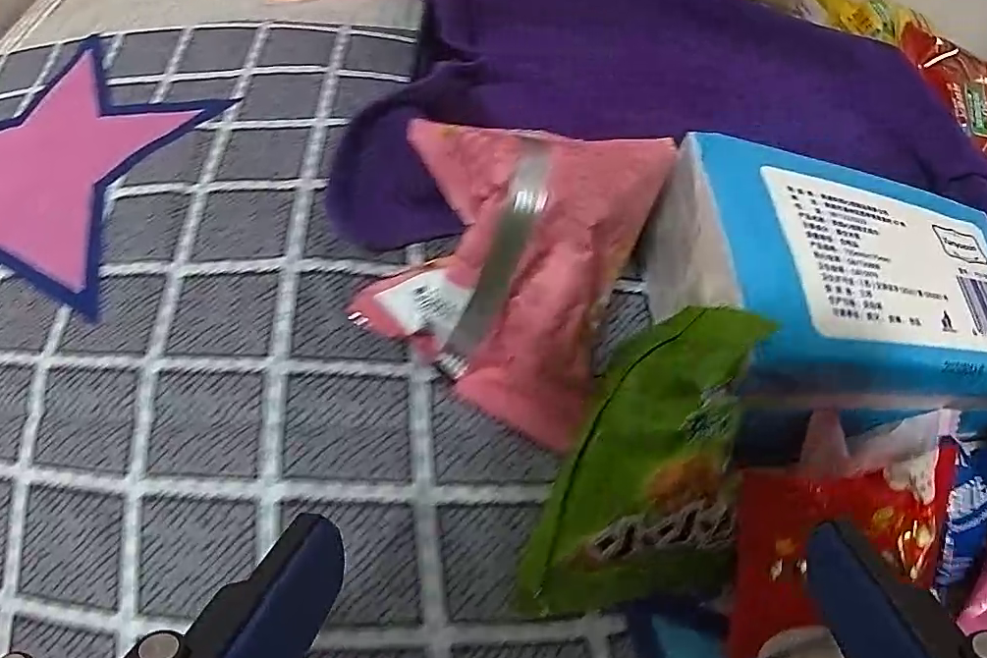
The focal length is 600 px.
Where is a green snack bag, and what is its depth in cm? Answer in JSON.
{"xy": [638, 520], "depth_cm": 13.5}
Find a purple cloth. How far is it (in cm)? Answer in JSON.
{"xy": [546, 40], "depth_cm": 29.5}
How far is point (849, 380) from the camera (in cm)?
15.8
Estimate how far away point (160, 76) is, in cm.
21.4
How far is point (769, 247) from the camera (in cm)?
15.9
